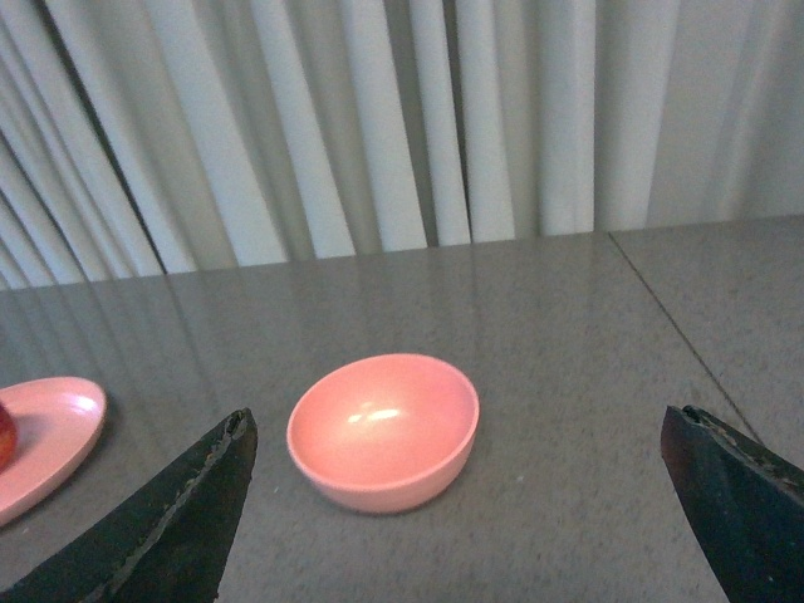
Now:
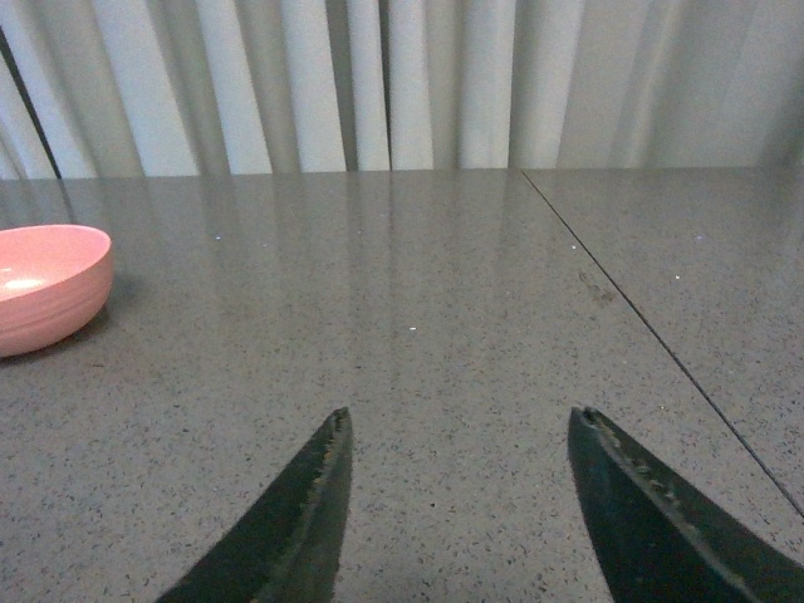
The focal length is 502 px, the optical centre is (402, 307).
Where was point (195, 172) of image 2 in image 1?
[284, 259]
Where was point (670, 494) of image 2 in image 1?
on the gripper
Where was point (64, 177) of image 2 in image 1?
[169, 273]
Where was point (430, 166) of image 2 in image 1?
[512, 236]
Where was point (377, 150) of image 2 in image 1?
[457, 224]
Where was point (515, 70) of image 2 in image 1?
[597, 132]
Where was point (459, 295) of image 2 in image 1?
[559, 423]
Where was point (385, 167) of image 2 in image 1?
[465, 240]
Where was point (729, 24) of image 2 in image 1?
out of view
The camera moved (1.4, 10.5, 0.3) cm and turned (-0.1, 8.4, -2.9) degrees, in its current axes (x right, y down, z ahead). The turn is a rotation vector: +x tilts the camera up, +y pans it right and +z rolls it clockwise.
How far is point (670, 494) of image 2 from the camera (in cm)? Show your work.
Match in image 1: it moves with the camera, so can't triangulate
Depth ≈ 7.1 cm
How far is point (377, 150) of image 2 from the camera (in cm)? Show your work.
Match in image 1: (457, 224)
Lens distortion: small
Without the rotation = (457, 224) rotated by (0.1, -8.4, 2.9) degrees = (387, 225)
Parallax in y = 225 - 150 = 75 px
Pixels from centre = 225 - 307 = -82 px
Depth = (focal length · move down - pixels from centre · move ahead) / parallax = (502 · 10.5 - (-82) · 0.3) / 75 = (5271 - (-24.6)) / 75 = 5295.6 / 75 = 70.6 cm
